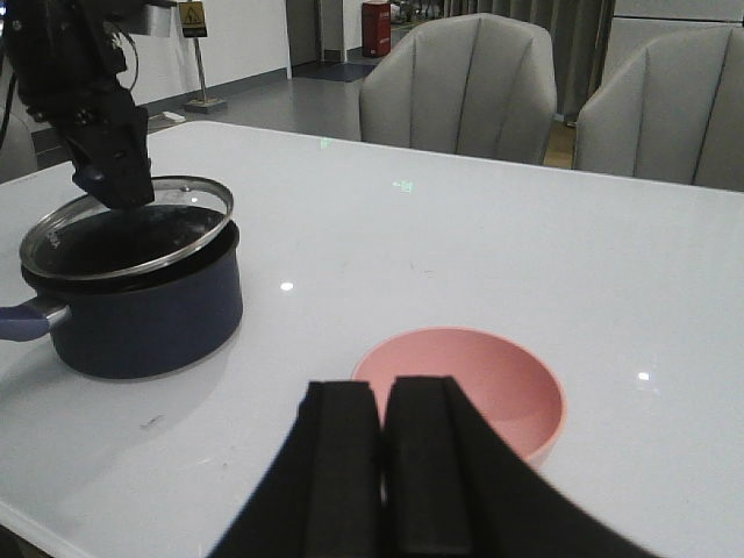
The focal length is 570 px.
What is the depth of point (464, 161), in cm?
94.0
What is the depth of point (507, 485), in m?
0.077
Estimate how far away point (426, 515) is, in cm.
7.8
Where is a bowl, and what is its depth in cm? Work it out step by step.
Position in the image: (509, 386)
Endpoints: (366, 355), (564, 416)
Size in the image = sqrt((564 - 366)**2 + (416 - 355)**2) = 207 px
Real size ~ 13.3 cm
Depth = focal length * real size / size in the image = 570 * 13.3 / 207 = 36.6 cm
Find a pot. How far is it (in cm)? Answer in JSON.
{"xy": [141, 314], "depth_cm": 42.7}
